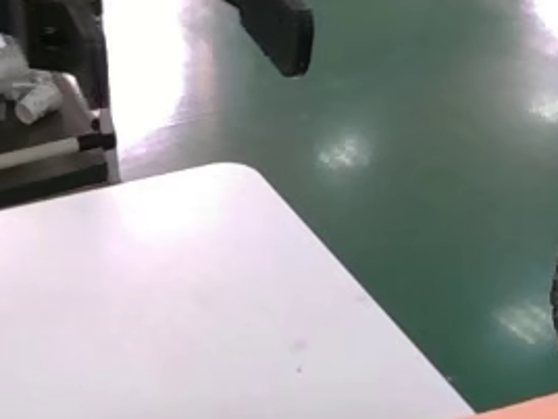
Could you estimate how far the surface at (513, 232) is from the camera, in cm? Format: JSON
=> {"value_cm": 226.4}
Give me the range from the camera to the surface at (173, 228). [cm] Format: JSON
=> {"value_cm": 104.4}
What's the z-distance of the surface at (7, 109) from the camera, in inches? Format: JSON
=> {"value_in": 68.6}
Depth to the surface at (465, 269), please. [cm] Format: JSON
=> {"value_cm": 214.7}
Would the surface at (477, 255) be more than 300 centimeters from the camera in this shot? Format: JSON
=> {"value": false}
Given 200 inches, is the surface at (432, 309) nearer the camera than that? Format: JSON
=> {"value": true}
